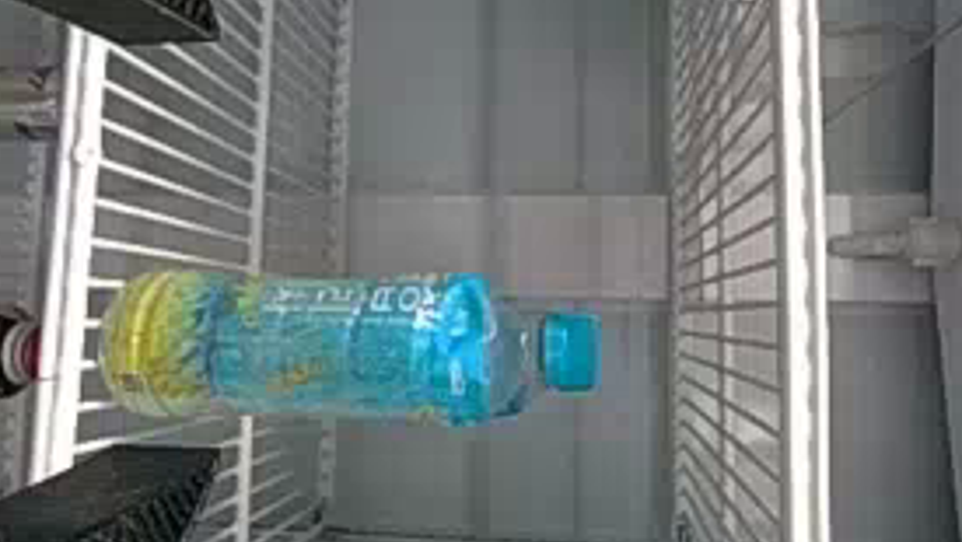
**Question:** Hey, how wide's the blue-capped bottle? A rough figure will do. Tell me briefly.
**Answer:** My estimate is 5 cm.

**Question:** Let me know the depth of the blue-capped bottle. A rough figure will do. Tell me briefly.
**Answer:** It's 30 cm away.

**Question:** What is the longest dimension of the blue-capped bottle? A rough figure will do. Tell me briefly.
**Answer:** Approximately 21 cm.

